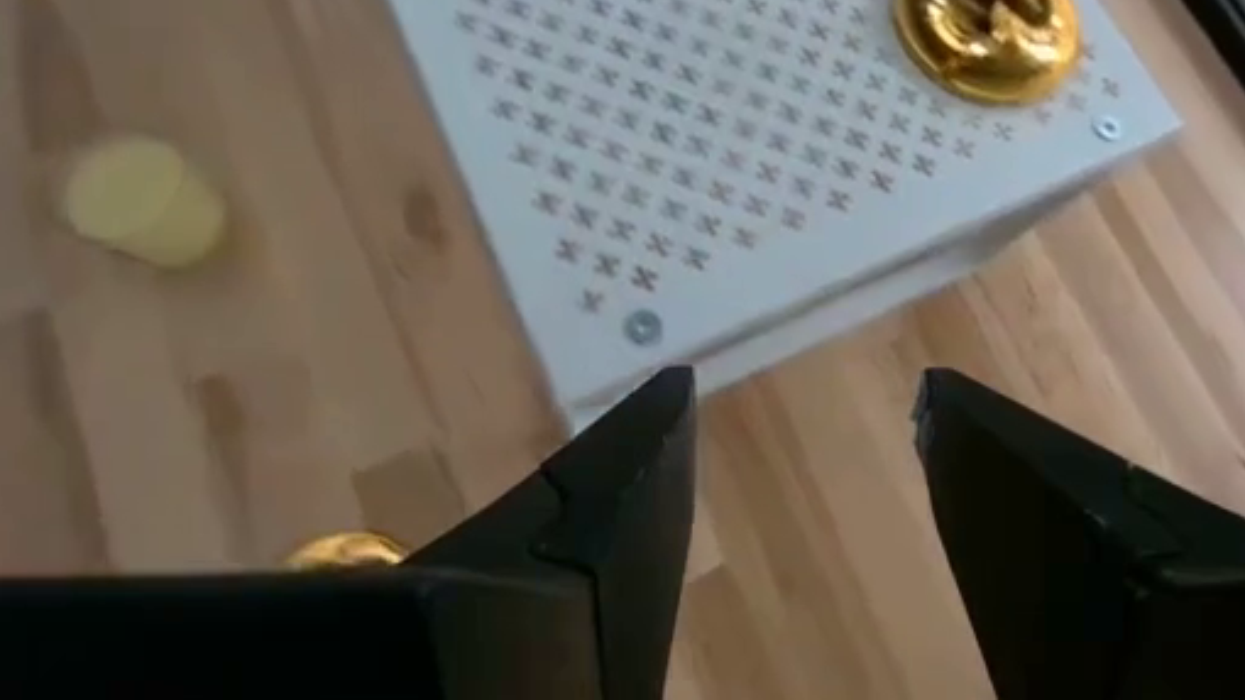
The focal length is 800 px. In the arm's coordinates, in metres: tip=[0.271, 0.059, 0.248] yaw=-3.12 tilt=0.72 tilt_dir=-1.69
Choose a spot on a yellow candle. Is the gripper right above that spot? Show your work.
Yellow candle: at (140, 201)
Going straight down, the gripper lands at: (692, 503)
Offset right in the picture ≈ -0.231 m
Offset up in the picture ≈ 0.111 m
Picture right, in the arm's axes = (cos(yaw), sin(yaw)) = (cos(-3.12), sin(-3.12)) = (-1.000, -0.022)
Picture up, in the arm's axes = (-sin(yaw), cos(yaw)) = (0.022, -1.000)
Move = offset right * picture right + offset up * picture up = -0.231 * (-1.000, -0.022) + 0.111 * (0.022, -1.000) = (0.233, -0.106) m
Target = tip + move = (0.271, 0.059) + (0.233, -0.106) = (0.504, -0.047) m
Distance to move = sqrt(0.233^2 + (-0.106)^2) = 0.256 m
Lined up (within 0.02 m)? 0.256 >= 0.02, so no
